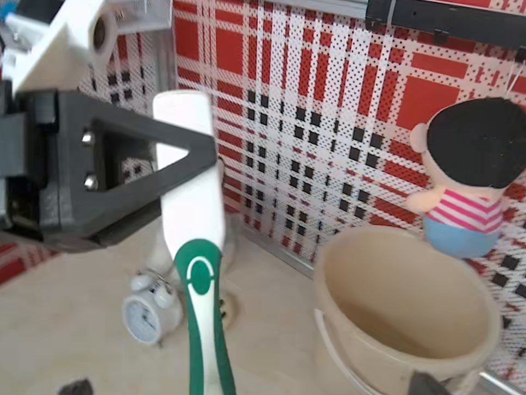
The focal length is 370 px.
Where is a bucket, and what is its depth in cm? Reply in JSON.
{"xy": [408, 314], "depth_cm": 55.1}
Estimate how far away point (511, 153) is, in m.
0.38
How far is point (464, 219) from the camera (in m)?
0.41
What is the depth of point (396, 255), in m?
0.54
